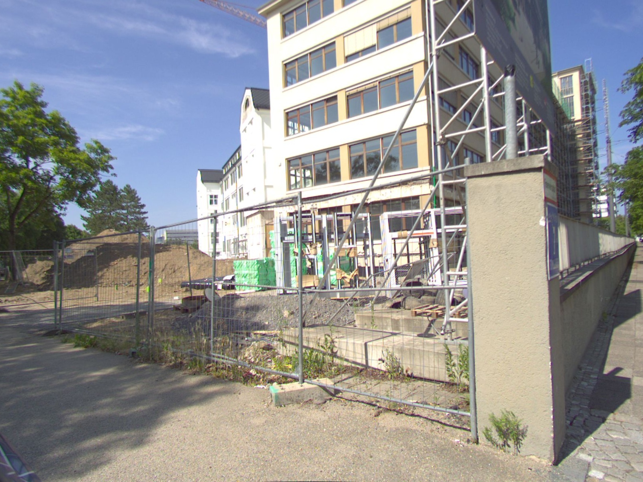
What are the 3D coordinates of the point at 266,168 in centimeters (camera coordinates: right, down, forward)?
(-606, -781, 4406)

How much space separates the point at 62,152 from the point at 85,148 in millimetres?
2608

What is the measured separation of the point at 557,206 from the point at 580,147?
73.6 m

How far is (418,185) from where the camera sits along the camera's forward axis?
24.9 meters

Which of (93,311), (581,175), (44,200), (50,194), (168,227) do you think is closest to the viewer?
(168,227)

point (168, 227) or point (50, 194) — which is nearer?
point (168, 227)

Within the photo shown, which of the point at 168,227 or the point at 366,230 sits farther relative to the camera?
the point at 366,230

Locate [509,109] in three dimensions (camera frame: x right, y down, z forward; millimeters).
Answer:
(1340, -910, 2890)

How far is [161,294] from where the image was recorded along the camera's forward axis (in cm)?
1797

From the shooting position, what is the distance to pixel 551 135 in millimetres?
7317

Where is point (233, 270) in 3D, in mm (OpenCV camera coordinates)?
(-4473, 1443, 20220)

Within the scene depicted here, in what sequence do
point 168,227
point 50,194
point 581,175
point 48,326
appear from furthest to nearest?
point 581,175 > point 50,194 > point 48,326 > point 168,227

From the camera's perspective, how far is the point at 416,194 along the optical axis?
24.8 meters

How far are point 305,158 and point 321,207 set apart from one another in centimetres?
473

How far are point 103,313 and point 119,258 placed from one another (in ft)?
39.6

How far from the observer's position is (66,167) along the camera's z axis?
21.4 meters

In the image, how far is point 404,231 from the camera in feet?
38.5

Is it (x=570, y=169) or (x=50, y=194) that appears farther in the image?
(x=570, y=169)

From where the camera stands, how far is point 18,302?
1647 centimetres

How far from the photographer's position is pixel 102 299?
16.3 meters

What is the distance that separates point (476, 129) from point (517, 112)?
1.44 metres

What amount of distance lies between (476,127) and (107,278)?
22427 mm

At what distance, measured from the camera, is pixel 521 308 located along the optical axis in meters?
6.79
